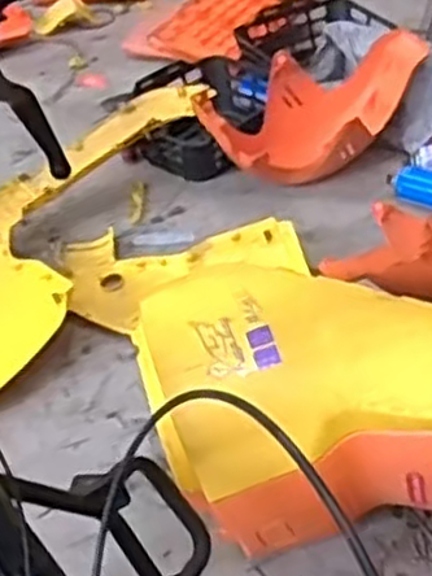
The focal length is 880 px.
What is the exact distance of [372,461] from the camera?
978mm

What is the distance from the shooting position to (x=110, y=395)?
4.449 feet

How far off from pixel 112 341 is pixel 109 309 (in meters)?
0.117

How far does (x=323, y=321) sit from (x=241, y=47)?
125.3 centimetres

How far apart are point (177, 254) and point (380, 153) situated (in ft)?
1.647

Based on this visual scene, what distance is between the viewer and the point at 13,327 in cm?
141.4

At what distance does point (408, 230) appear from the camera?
1470mm

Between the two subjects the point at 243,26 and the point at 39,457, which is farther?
the point at 243,26

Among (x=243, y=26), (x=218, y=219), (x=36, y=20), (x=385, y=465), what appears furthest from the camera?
(x=36, y=20)

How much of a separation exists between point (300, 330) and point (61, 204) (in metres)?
0.884

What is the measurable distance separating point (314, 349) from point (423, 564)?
33.2 cm

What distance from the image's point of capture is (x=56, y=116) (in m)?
2.167

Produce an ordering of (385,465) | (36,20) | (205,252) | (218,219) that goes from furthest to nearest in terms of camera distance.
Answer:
(36,20) > (218,219) > (205,252) > (385,465)

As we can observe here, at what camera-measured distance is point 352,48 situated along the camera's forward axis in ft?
6.156

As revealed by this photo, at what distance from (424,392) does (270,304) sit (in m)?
0.215

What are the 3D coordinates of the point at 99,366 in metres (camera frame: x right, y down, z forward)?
(-0.183, 0.126, 1.400)

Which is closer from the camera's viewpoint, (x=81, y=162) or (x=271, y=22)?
(x=81, y=162)

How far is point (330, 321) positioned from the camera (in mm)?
995

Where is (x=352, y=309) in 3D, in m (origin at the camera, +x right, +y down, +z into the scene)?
(0.156, 0.025, 1.004)

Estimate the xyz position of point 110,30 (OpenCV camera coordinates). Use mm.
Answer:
(-259, -639, 2350)

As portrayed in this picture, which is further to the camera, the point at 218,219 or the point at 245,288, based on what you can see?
the point at 218,219

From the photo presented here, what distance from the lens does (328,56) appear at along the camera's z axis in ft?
6.306

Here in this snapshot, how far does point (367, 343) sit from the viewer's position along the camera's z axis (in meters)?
0.972
